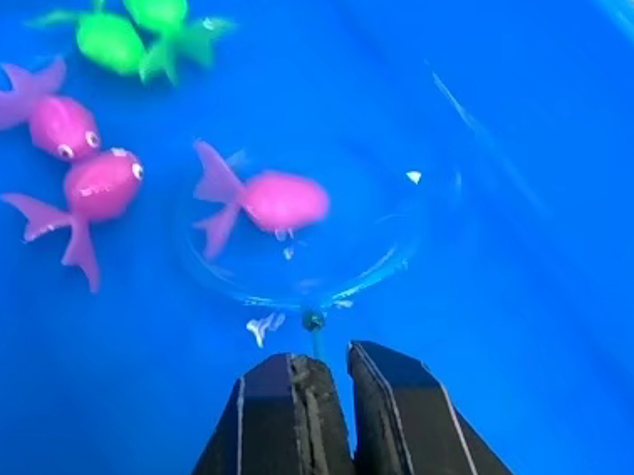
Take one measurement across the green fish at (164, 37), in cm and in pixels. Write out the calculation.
True span ≈ 2.8 cm
Opposite edges: (131, 16), (210, 66)
Span in pixels = √((210 - 131)² + (66 - 16)²) = 93 px
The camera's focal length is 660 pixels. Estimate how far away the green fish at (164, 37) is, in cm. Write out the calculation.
Distance from the camera = focal length × true span / span in pixels = 660 × 2.8 / 93 = 19.9 cm
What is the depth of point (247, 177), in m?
0.19
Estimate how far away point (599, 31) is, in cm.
15.1
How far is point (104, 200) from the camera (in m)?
0.17
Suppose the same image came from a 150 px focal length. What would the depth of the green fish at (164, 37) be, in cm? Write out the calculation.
Distance from the camera = focal length × true span / span in pixels = 150 × 2.8 / 93 = 4.5 cm
